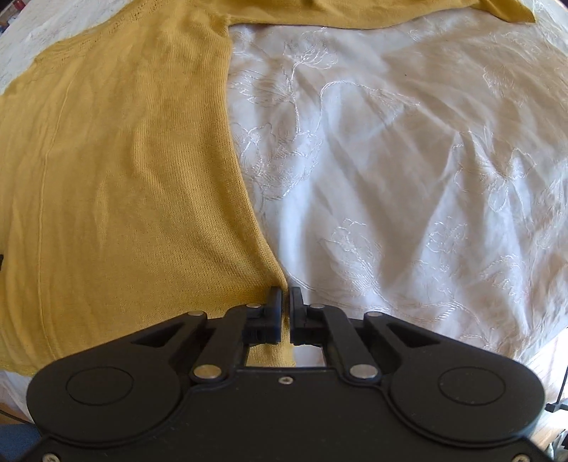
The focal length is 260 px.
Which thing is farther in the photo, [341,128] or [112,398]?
[341,128]

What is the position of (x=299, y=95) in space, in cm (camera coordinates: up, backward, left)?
(10.3, -17.7, -0.9)

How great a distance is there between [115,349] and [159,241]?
101 millimetres

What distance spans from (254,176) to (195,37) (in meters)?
0.172

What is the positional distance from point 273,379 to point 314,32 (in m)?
0.266

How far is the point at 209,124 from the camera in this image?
0.165 m

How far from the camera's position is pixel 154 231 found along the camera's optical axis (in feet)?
0.491

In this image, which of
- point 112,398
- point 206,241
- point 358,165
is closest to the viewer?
point 112,398

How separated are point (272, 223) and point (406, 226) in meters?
0.086

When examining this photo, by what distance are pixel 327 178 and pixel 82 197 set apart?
189mm

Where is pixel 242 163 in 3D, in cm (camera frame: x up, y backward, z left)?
(4.5, -16.4, 2.9)

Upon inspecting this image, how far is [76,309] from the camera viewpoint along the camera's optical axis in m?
0.147

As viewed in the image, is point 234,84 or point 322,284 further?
point 234,84

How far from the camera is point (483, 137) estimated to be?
151 mm

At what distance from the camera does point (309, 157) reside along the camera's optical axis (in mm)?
168

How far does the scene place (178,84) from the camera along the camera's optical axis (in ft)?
0.585

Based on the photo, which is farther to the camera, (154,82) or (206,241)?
(154,82)

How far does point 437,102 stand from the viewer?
168 millimetres

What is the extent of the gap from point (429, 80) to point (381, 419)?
241mm

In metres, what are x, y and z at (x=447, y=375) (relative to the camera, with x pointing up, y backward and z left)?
(-0.034, -0.049, -0.039)

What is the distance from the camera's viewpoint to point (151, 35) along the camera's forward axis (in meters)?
0.199

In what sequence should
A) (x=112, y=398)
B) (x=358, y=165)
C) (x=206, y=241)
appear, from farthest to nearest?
(x=358, y=165) > (x=206, y=241) > (x=112, y=398)

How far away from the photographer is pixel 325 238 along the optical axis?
16.1 cm
